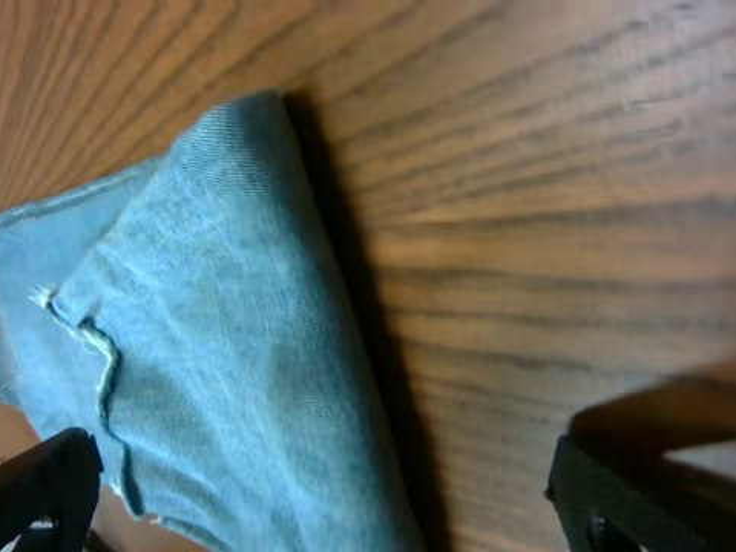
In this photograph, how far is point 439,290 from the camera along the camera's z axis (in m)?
0.109

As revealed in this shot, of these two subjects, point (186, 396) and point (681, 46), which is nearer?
point (681, 46)

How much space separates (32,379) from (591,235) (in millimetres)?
474

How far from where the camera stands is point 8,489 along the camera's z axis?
0.213ft

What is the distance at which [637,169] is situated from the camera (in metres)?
0.076

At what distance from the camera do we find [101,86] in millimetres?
176

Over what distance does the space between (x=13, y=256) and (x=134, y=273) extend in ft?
0.775

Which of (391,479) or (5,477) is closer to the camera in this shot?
(5,477)

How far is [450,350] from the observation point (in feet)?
0.369

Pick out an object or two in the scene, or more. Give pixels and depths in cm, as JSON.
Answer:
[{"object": "folded hem", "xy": [221, 307], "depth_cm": 14.0}]

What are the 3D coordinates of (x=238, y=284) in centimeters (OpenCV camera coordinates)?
(-3.4, 0.2, 12.8)

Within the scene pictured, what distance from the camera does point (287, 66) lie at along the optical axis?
11.3cm

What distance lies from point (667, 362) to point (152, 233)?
12.7 centimetres

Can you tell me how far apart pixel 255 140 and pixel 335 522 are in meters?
0.101

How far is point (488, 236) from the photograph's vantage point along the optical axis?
0.316ft

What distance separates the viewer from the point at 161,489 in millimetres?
239

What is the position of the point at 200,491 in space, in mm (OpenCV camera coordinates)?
(-73, 94, 211)

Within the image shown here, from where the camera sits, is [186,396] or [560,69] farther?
[186,396]
